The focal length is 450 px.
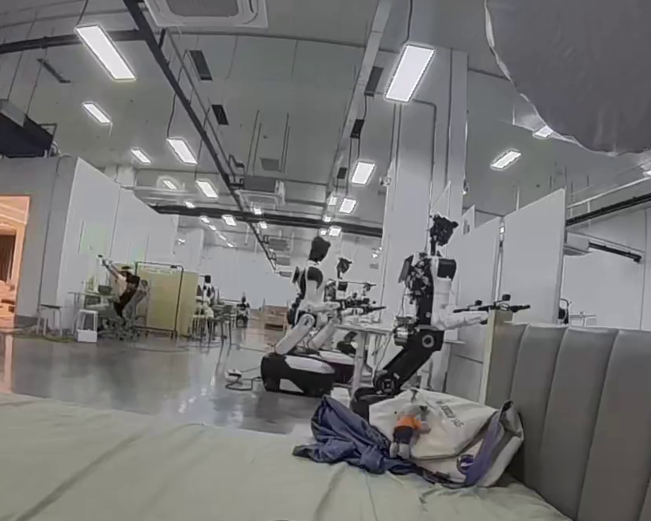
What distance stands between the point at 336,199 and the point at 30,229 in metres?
5.522

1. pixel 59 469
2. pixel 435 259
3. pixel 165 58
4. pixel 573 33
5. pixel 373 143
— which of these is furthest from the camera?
pixel 373 143

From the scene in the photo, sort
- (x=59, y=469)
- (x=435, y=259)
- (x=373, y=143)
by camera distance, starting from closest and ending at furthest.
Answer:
(x=59, y=469) < (x=435, y=259) < (x=373, y=143)

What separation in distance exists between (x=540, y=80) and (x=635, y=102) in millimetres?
326

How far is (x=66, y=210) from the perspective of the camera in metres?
6.720

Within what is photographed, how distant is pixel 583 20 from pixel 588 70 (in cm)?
14.6

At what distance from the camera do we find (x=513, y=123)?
733.7 cm

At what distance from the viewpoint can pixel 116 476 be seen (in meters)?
0.639

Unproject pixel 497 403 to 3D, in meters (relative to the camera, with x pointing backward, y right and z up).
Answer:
(-1.019, 0.429, -0.336)

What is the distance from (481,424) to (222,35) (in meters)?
7.394

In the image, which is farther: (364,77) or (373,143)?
(373,143)

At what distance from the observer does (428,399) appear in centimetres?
103.9

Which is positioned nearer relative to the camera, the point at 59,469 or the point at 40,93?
the point at 59,469

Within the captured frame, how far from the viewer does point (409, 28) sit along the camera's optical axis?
6.124 metres

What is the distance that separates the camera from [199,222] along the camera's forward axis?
8.231 m

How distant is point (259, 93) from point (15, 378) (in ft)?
20.583

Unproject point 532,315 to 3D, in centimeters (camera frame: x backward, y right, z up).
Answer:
(-286.7, 141.5, -33.0)

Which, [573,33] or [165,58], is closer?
[573,33]

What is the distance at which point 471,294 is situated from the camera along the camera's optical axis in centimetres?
403.3

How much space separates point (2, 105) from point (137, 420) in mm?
7006

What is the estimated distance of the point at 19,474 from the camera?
0.550m

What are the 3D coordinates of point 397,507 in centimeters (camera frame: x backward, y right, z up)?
(-67.9, 13.1, -41.2)

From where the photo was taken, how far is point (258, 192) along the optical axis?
28.362 ft
